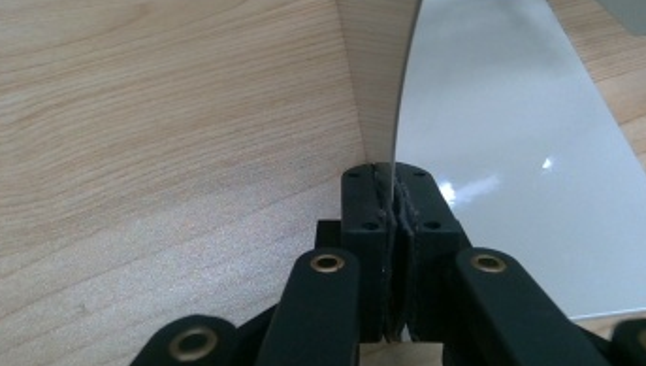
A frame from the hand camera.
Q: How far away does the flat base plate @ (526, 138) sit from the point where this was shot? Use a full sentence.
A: From where the picture was taken, the flat base plate @ (526, 138) is about 13.0 cm away.
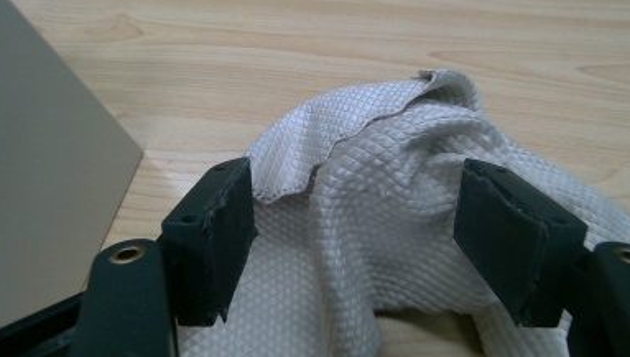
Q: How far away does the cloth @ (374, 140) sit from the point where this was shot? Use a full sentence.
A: From where the picture was taken, the cloth @ (374, 140) is about 9.9 cm away.
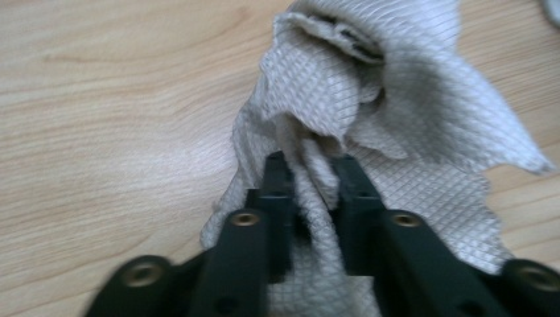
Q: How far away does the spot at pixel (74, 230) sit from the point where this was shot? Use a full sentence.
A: From where the picture was taken, the spot at pixel (74, 230) is about 11.1 cm away.
